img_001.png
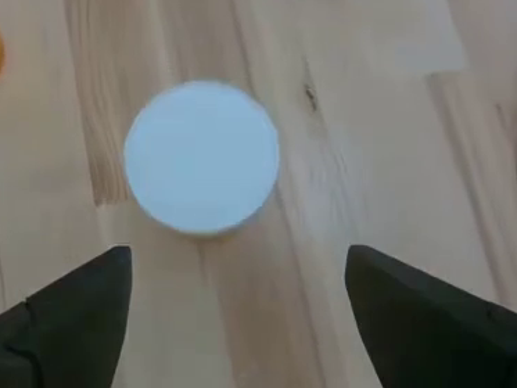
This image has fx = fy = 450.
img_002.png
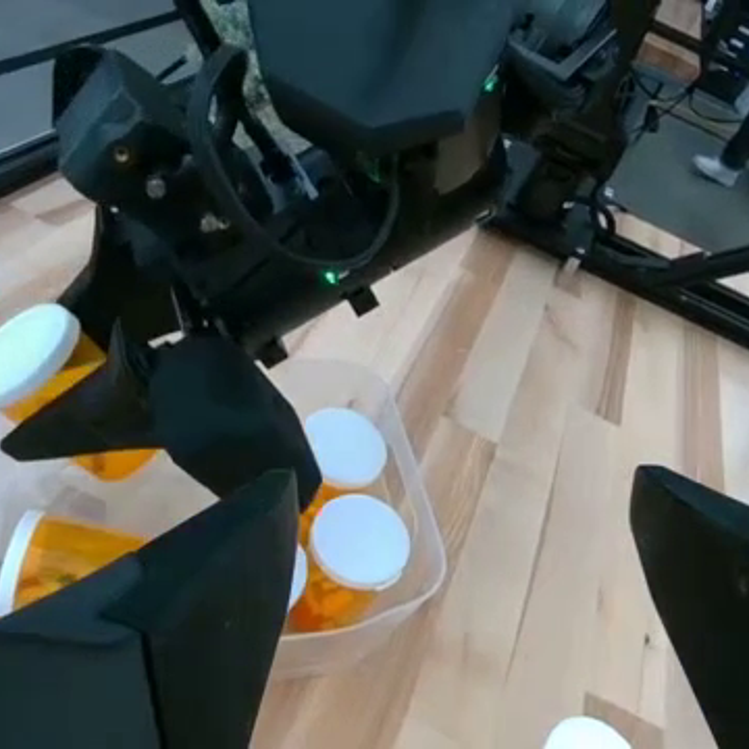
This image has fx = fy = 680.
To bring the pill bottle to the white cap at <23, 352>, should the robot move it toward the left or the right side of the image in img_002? Left.
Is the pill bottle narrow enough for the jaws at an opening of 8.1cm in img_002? Yes.
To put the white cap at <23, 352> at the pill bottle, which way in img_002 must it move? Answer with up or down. Down.
